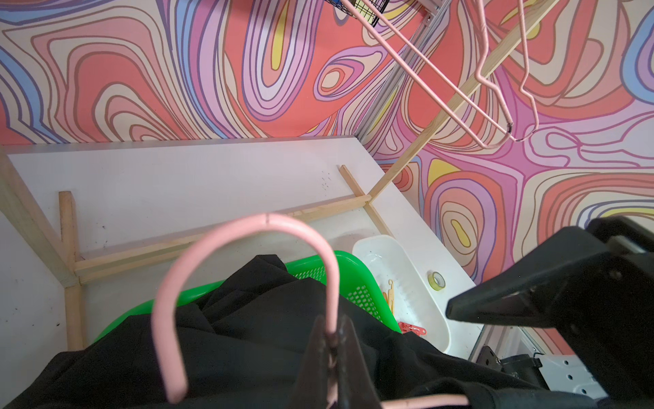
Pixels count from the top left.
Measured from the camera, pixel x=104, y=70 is 0.383 meters away.
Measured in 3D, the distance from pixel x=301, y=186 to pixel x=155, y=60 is 0.375 meters.
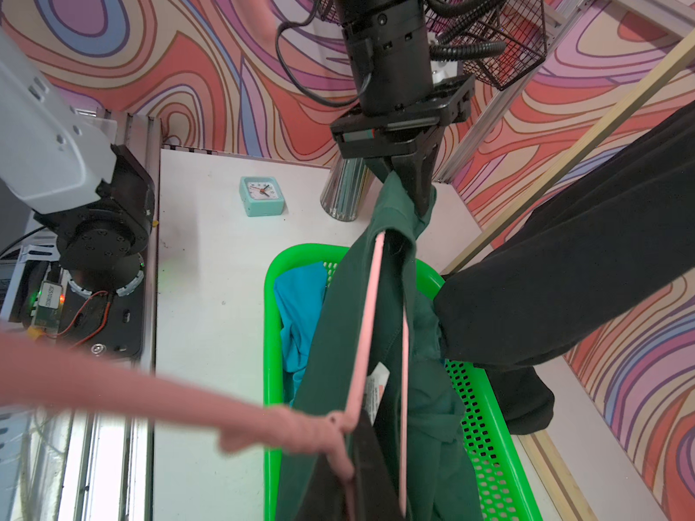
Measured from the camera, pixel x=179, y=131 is 0.559 meters away.
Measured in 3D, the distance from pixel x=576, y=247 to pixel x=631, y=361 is 0.542 meters.
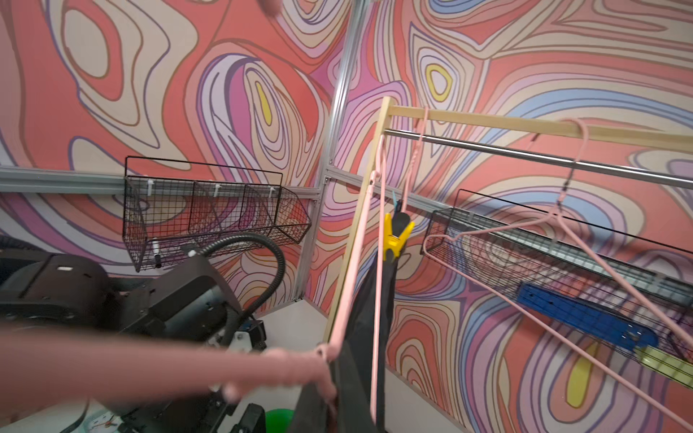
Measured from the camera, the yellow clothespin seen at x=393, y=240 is 0.241 meters away.
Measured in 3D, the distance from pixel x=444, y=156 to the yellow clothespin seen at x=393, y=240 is 0.474 meters.
